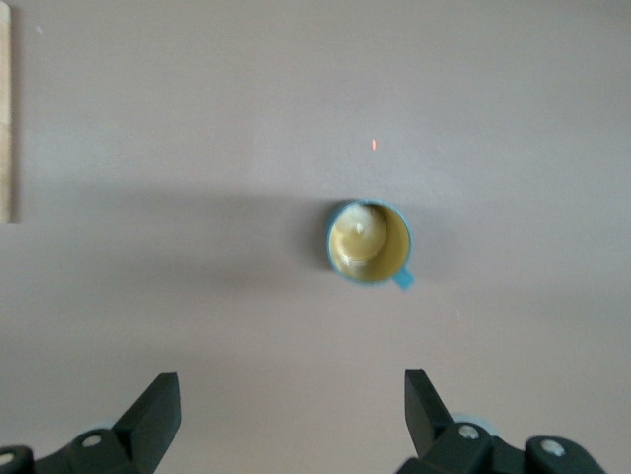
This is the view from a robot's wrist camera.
How wide is the cup, for grasping purposes? 9.6 cm.
What's the distance to the cup from the camera position? 44.6 cm.
